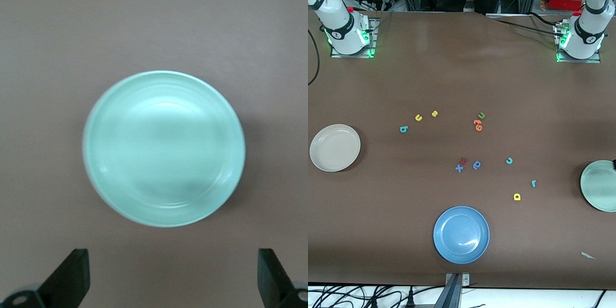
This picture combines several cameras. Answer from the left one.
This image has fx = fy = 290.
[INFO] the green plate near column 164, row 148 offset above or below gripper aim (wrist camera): Up: 0.041 metres.
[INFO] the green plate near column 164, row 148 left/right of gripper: Left.
